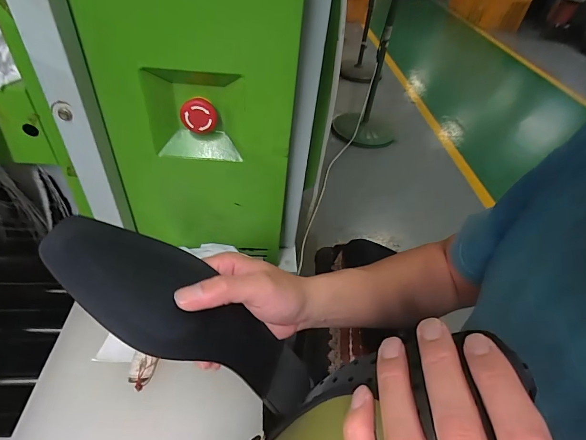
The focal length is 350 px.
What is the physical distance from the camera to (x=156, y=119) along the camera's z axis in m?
0.372

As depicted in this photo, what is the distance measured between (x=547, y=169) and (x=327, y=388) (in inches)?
9.33

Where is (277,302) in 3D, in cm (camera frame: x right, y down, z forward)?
(-1.3, 7.0, 29.5)

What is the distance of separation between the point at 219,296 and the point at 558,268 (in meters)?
0.242

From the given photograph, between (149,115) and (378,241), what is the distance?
1.425m

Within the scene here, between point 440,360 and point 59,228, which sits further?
point 59,228

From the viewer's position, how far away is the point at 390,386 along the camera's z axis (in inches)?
7.41

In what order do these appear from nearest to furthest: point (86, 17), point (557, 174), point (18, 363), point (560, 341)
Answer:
1. point (560, 341)
2. point (557, 174)
3. point (86, 17)
4. point (18, 363)

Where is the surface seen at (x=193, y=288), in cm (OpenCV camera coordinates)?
(-7.8, 5.3, 27.0)

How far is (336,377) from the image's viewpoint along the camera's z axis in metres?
0.236

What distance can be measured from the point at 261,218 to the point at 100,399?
0.271 m

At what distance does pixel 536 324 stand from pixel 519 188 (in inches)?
4.79

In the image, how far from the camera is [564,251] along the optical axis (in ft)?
0.776

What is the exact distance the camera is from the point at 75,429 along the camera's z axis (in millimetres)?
340

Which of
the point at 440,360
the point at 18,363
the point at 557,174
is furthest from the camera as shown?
the point at 18,363

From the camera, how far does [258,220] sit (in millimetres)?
483

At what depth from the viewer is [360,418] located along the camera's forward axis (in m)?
0.188

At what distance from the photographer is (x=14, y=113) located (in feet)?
1.133

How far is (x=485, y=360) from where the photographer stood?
17.5 cm

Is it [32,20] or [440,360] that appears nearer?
[440,360]

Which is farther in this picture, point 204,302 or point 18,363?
point 18,363

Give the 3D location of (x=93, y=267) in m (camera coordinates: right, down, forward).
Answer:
(-0.137, 0.032, 0.239)

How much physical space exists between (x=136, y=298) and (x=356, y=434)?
171 millimetres
